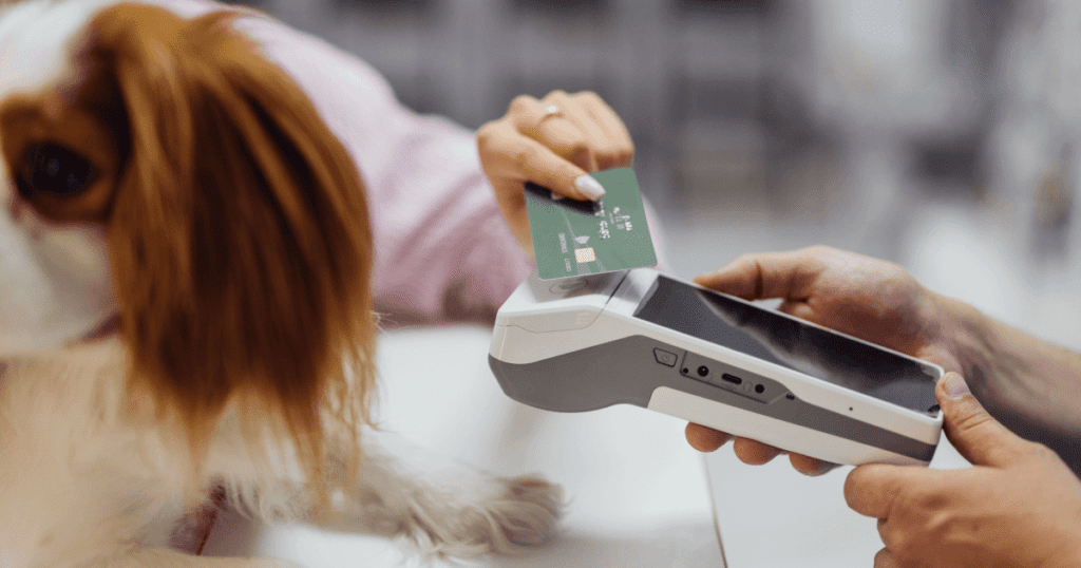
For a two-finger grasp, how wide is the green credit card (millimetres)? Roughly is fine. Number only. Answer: 53
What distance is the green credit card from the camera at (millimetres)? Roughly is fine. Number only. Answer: 412
